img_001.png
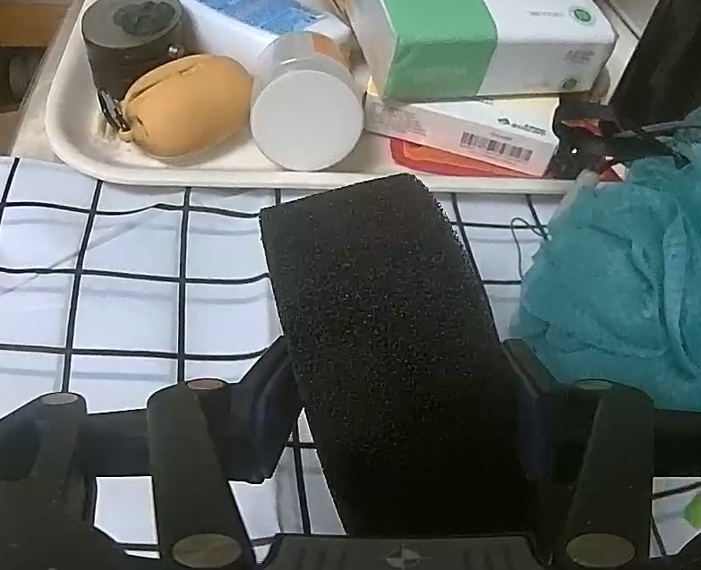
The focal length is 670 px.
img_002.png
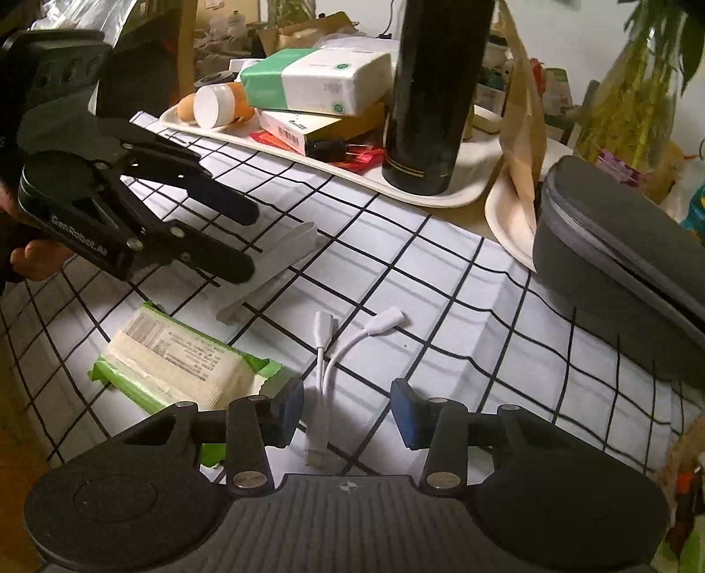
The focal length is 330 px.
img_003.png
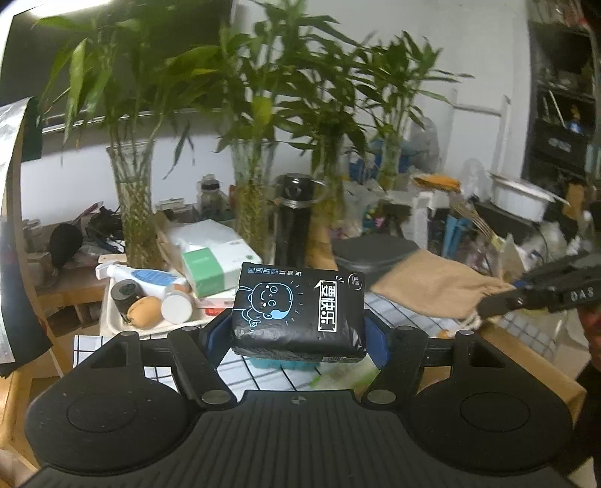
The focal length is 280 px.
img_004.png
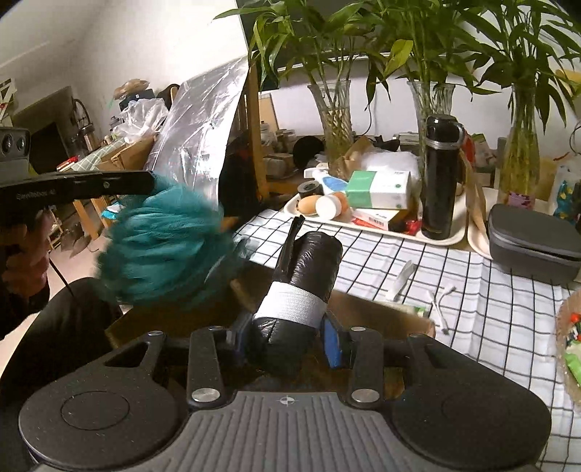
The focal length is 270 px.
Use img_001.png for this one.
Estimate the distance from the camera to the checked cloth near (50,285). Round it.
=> 27 centimeters
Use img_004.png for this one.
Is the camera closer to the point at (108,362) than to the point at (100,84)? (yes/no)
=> yes
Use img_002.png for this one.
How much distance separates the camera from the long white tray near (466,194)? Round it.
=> 26 centimeters
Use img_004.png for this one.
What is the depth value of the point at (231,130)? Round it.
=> 76 centimeters
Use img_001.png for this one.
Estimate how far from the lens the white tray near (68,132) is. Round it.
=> 32 centimeters
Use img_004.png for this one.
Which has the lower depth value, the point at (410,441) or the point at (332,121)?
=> the point at (410,441)
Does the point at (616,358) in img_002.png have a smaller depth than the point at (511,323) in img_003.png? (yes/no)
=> yes
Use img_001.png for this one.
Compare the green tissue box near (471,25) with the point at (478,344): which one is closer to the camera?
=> the point at (478,344)
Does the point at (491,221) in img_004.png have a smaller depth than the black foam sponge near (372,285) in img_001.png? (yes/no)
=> no
